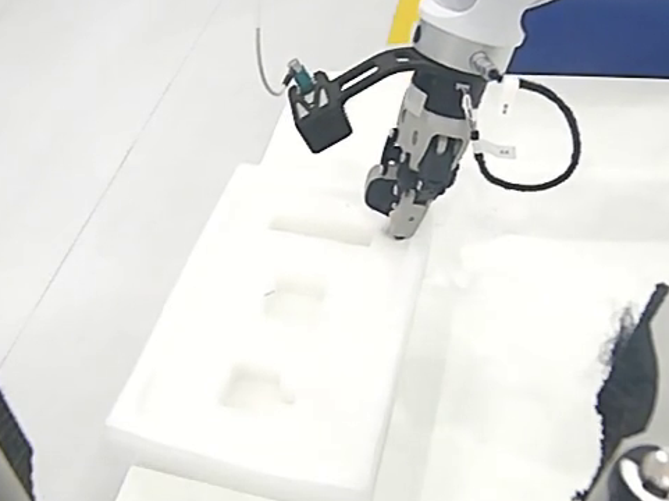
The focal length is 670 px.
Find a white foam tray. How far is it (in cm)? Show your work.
Location: (263, 383)
Endpoints: (165, 303), (400, 358)
Size in the image = √((400 - 165)² + (358 - 303)²) = 241 px
True size ≈ 20.5 cm
Depth = focal length × true size / size in the image = 670 × 20.5 / 241 = 57.0 cm
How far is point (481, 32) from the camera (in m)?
0.455
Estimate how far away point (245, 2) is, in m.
2.219
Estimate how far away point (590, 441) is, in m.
0.486
